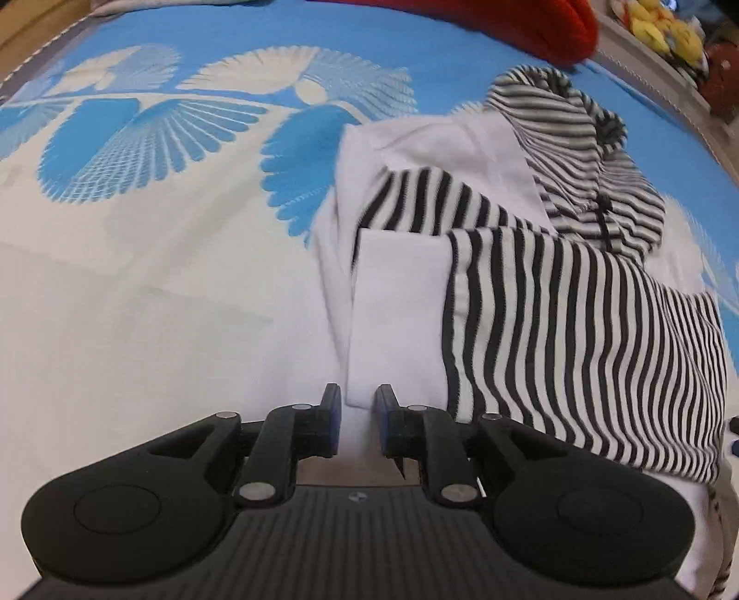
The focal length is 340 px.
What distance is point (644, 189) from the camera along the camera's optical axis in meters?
0.28

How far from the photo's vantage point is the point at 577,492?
0.170ft

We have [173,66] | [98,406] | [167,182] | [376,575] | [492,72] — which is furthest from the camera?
[492,72]

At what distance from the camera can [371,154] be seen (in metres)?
0.26

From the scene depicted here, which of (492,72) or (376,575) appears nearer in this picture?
(376,575)

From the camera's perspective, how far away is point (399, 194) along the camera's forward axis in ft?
0.77

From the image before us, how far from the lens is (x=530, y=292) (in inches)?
8.12

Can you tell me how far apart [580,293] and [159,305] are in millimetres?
282

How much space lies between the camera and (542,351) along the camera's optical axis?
0.20m

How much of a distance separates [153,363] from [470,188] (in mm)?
248

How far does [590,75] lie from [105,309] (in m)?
0.93

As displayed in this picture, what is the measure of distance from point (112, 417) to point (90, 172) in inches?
8.86

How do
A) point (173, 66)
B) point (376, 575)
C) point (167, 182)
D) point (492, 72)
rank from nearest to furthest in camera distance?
point (376, 575), point (167, 182), point (173, 66), point (492, 72)

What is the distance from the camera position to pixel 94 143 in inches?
9.26

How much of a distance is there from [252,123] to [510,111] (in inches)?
11.44

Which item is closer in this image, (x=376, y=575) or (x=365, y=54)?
(x=376, y=575)

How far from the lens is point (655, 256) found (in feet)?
0.90

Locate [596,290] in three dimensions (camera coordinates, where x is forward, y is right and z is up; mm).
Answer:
(210, 170, 13)

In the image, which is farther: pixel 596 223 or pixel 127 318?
pixel 596 223

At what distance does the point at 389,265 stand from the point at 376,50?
0.35 meters

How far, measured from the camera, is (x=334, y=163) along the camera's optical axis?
251 mm

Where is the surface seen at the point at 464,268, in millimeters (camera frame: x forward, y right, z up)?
(206, 62, 24)

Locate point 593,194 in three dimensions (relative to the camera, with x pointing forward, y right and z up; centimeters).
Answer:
(27.7, 23.2, 11.5)
